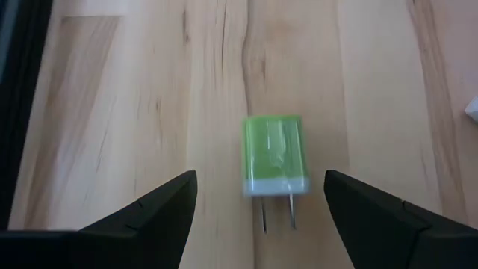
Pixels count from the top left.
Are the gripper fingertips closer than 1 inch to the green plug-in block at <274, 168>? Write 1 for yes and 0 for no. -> 1
